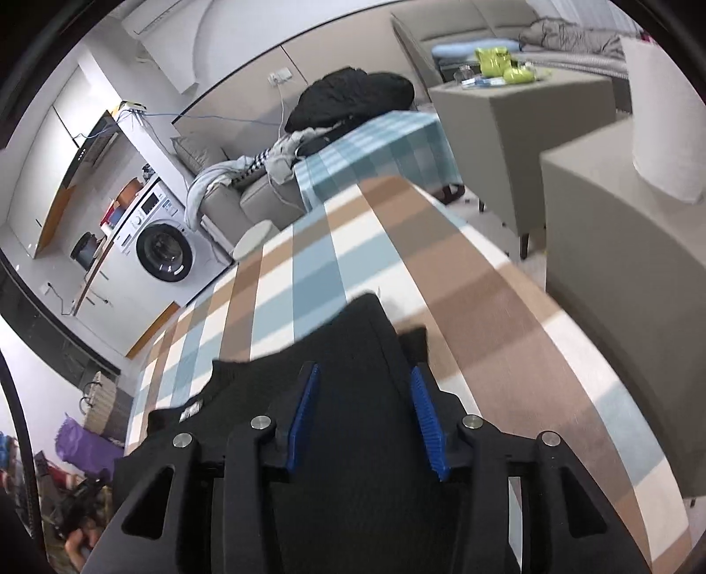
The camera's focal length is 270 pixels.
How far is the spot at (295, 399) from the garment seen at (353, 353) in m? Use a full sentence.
The distance from the spot at (295, 399) to the garment seen at (353, 353) is 0.135 metres.
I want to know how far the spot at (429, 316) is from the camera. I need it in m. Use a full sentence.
From the lens, the spot at (429, 316) is about 0.228 metres away.
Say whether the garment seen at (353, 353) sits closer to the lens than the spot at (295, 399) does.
Nope.
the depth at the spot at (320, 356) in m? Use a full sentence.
Measured from the camera, the spot at (320, 356) is 0.241 metres away.
